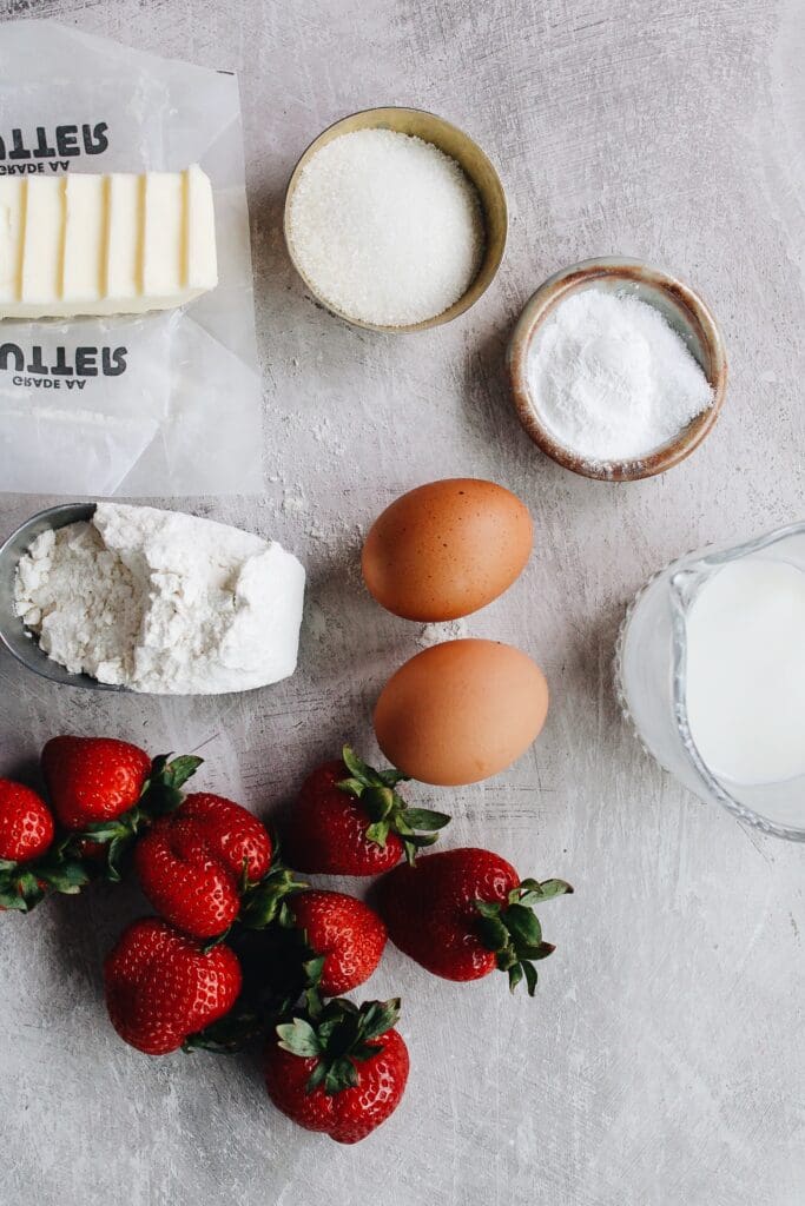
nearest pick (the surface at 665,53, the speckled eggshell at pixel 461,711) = The speckled eggshell at pixel 461,711.
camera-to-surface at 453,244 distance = 424 millimetres.
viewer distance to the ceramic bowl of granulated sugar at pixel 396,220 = 415 millimetres.
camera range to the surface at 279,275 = 438 millimetres.
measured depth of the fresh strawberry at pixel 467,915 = 412 millimetres.
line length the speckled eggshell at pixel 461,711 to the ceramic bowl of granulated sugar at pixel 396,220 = 161 millimetres.
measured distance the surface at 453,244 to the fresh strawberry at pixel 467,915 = 220 millimetres.
